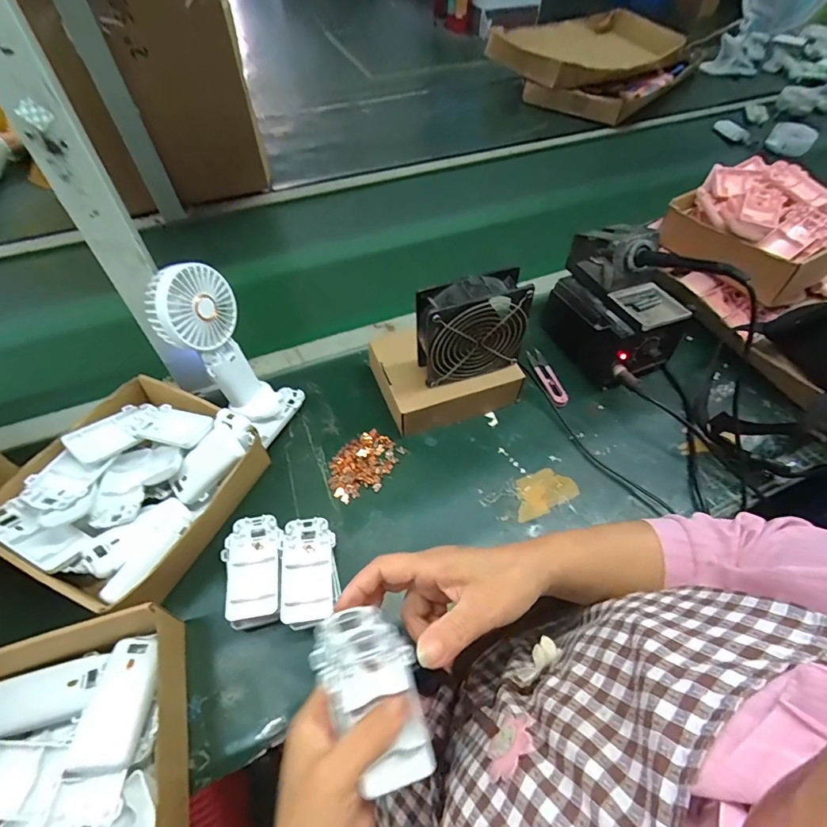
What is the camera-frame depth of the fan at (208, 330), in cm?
50.8
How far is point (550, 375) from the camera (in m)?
0.608
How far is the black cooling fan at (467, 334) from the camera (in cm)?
50.6
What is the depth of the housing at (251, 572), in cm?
42.9
